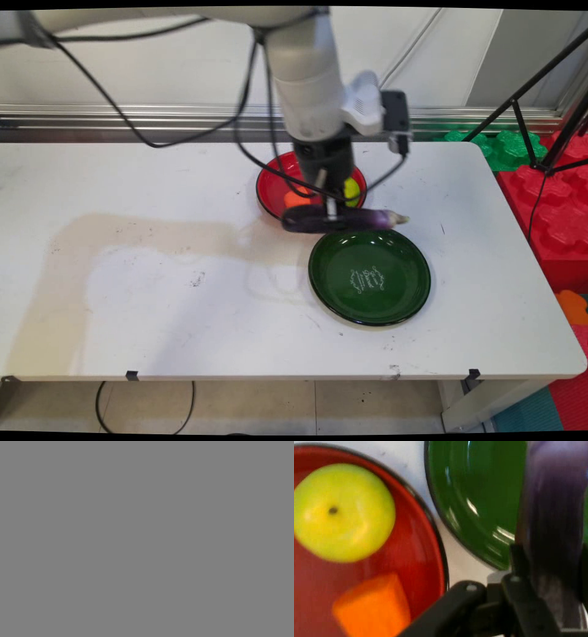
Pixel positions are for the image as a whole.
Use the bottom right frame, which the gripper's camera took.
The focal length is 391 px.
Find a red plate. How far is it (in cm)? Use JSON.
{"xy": [296, 601], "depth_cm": 38.8}
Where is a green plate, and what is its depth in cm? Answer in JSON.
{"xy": [478, 458], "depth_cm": 35.4}
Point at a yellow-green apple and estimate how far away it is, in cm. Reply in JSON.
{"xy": [341, 512], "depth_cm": 30.9}
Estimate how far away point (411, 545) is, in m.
0.365
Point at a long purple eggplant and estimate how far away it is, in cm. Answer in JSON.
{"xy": [559, 484], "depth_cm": 16.2}
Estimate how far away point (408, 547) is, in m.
0.366
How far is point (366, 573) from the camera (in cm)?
37.7
